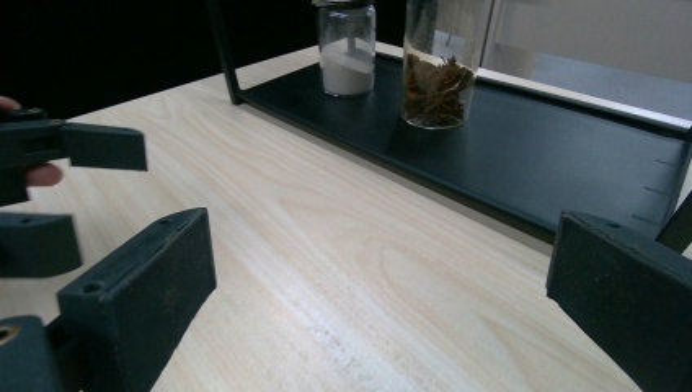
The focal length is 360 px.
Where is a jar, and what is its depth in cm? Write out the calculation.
Location: (346, 18)
Endpoints: (320, 48), (374, 48)
Size in the image = 374 - 320 = 54 px
True size ~ 5.5 cm
Depth = focal length * true size / size in the image = 360 * 5.5 / 54 = 36.7 cm
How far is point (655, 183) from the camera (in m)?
0.253
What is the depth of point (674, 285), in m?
0.062
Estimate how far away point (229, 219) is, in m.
0.251
